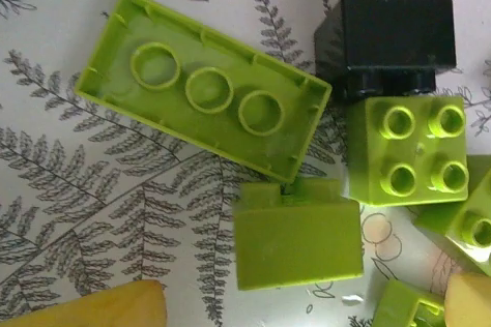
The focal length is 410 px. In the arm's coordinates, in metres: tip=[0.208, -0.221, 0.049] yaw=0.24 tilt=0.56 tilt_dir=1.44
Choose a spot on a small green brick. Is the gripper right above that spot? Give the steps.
Small green brick: at (296, 234)
Going straight down, the gripper lands at: (301, 292)
Gap right in the picture ≈ -0.001 m
Gap up in the picture ≈ 0.014 m
Picture right, in the arm's axes = (cos(yaw), sin(yaw)) = (cos(0.24), sin(0.24)) = (0.971, 0.238)
Picture up, in the arm's axes = (-sin(yaw), cos(yaw)) = (-0.238, 0.971)
Move = gap right * picture right + gap up * picture up = -0.001 * (0.971, 0.238) + 0.014 * (-0.238, 0.971) = (-0.004, 0.013) m
Target = tip + move = (0.208, -0.221) + (-0.004, 0.013) = (0.204, -0.208) m
Distance to move = sqrt((-0.004)^2 + 0.013^2) = 0.014 m
Lined up (within 0.02 m)? 0.014 < 0.02, so yes
